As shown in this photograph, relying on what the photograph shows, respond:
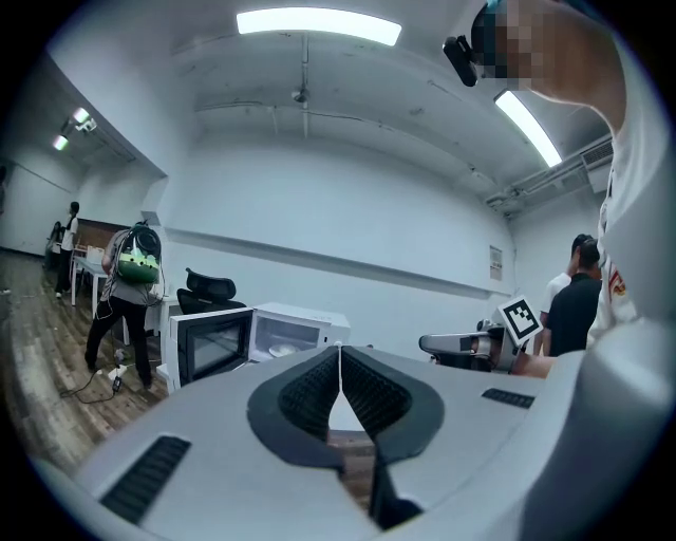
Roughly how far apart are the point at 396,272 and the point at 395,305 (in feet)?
1.37

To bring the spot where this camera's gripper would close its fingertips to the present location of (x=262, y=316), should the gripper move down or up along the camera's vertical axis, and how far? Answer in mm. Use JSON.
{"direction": "down", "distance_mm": 143}

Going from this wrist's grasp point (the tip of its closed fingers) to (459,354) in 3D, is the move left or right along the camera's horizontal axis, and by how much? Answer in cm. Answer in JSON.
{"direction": "right", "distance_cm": 17.2}

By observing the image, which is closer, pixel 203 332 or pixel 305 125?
pixel 203 332

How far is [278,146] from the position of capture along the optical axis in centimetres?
172.5

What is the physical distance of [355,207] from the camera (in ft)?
5.81

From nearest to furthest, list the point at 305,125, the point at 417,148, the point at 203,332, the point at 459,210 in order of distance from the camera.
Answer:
the point at 203,332 < the point at 305,125 < the point at 417,148 < the point at 459,210

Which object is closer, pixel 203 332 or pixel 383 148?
pixel 203 332

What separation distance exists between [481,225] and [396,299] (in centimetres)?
199.5

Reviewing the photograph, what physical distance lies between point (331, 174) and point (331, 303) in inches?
60.76

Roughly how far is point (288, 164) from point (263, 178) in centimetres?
35.7

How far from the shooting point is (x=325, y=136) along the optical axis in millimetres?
1805

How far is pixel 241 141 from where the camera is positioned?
1.66 metres

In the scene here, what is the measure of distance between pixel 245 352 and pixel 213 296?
0.47 m

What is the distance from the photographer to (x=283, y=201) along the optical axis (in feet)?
5.45

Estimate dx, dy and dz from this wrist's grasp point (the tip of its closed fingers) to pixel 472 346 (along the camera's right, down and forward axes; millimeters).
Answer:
(191, 60, 72)

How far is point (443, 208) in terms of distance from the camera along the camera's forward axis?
6.458 ft

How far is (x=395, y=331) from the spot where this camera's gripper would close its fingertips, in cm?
197.2

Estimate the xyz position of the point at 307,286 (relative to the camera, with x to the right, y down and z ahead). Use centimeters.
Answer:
(-34.0, 18.5, 174.3)

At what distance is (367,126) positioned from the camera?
157.5cm

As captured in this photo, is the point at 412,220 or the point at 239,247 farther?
the point at 412,220

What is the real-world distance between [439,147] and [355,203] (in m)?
1.39

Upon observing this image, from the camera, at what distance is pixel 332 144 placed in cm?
183.4

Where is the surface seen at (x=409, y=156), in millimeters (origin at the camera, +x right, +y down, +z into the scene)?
(1017, -1633, 1901)

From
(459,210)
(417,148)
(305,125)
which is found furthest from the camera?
(459,210)

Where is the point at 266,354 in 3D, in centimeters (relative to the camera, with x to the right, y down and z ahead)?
(-32.2, 37.9, 63.2)

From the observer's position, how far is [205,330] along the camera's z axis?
1.210ft
